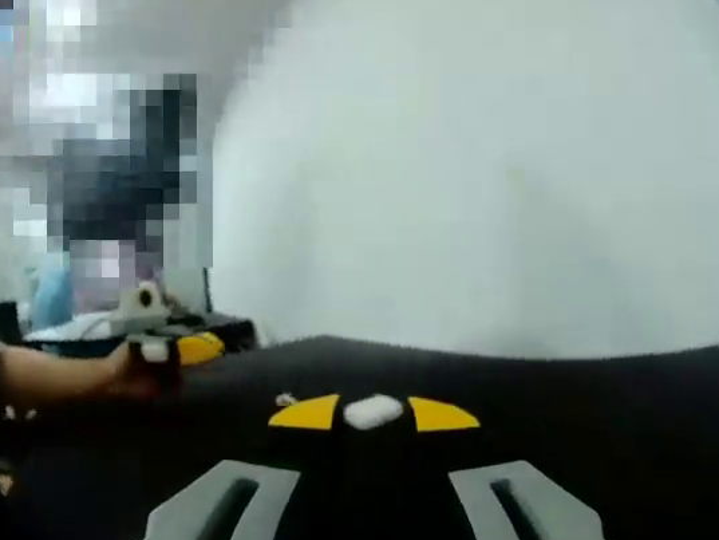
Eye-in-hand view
<question>Need depth of point column 232, row 190 from the camera. Use meters. Format: JSON</question>
<answer>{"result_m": 1.506}</answer>
<question>Checking: how far is point column 522, row 304 from my camera right now in meters? Format: JSON</question>
<answer>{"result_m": 0.395}</answer>
<question>How far off is point column 506, row 107 from point column 232, row 190 in meters? Format: JSON</question>
<answer>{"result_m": 1.524}</answer>
